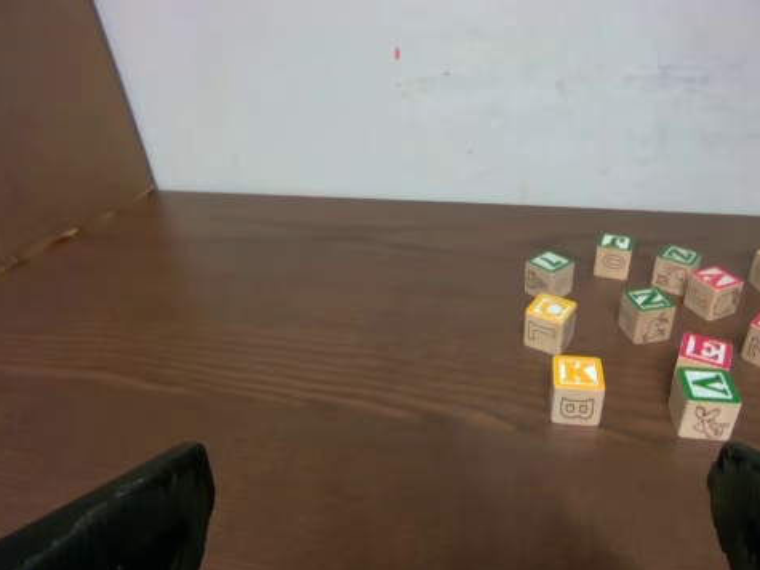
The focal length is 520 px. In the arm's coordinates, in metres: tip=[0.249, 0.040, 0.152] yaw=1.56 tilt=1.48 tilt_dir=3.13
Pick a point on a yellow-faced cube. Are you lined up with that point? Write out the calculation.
Yellow-faced cube: at (578, 377)
Going straight down, the gripper lands: below the picture
Gap right in the picture ≈ 0.072 m
Gap up in the picture ≈ 0.177 m
Picture right, in the arm's axes = (cos(yaw), sin(yaw)) = (cos(1.56), sin(1.56)) = (0.011, 1.000)
Picture up, in the arm's axes = (-sin(yaw), cos(yaw)) = (-1.000, 0.011)
Move = gap right × picture right + gap up × picture up = 0.072 × (0.011, 1.000) + 0.177 × (-1.000, 0.011) = (-0.176, 0.074) m
Goal = tip + move = (0.249, 0.040) + (-0.176, 0.074) = (0.073, 0.114) m
Length of the move = √((-0.176)² + 0.074²) = 0.191 m
Lined up (within 0.02 m)? 0.191 ≥ 0.02, so no
